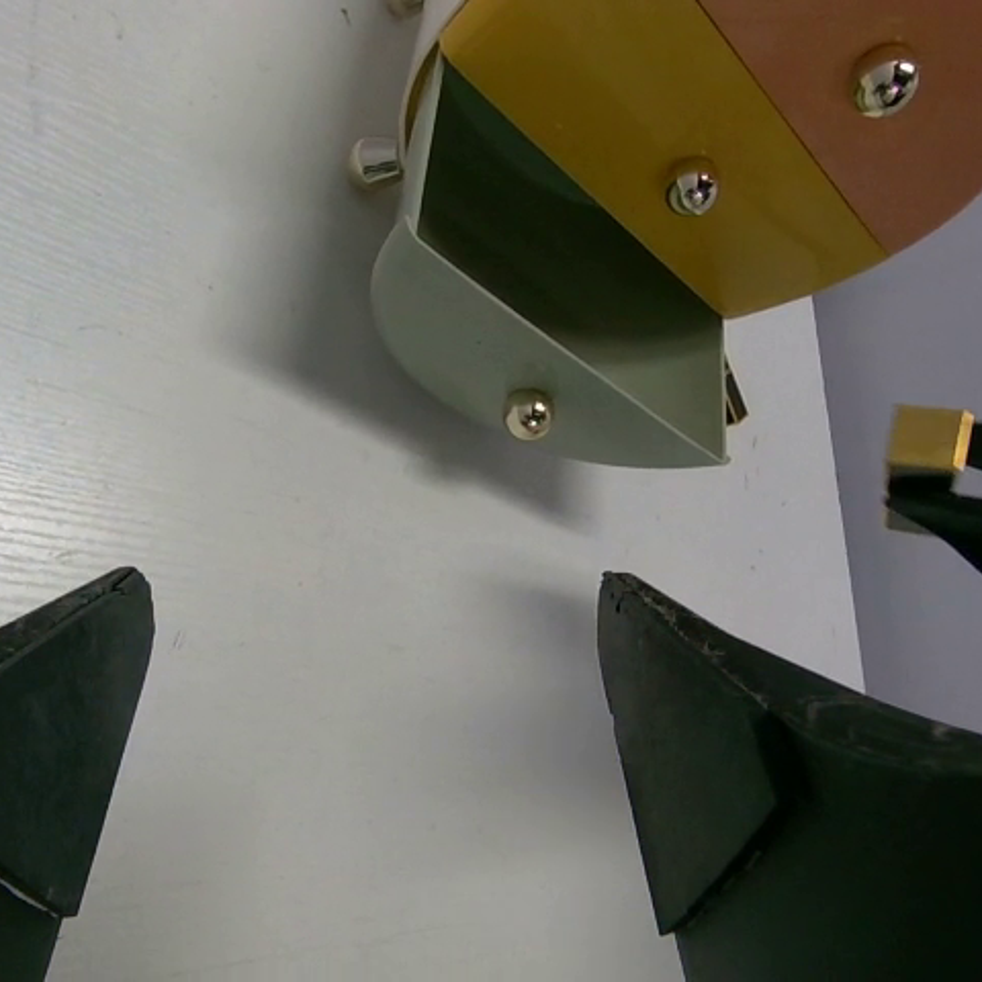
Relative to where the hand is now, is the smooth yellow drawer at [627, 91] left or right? right
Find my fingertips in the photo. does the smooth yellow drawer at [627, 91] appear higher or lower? higher
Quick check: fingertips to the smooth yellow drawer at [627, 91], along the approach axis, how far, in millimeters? around 228 mm
